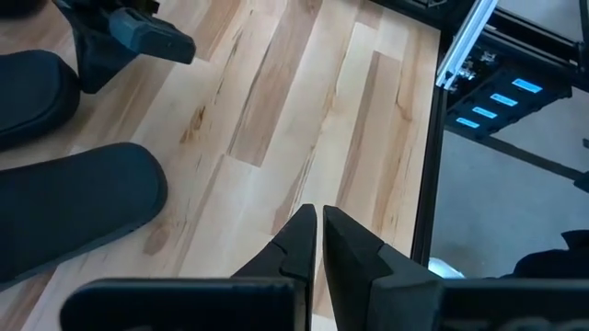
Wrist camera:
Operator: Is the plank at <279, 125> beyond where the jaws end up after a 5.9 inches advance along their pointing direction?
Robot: Yes.
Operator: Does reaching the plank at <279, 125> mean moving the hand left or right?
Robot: Left.
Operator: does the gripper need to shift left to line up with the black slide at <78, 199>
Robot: Yes.
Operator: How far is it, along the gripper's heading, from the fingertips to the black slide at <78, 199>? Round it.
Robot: About 13 centimetres.
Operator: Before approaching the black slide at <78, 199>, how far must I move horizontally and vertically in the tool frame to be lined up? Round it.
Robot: Left by 20 centimetres / down by 6 centimetres.
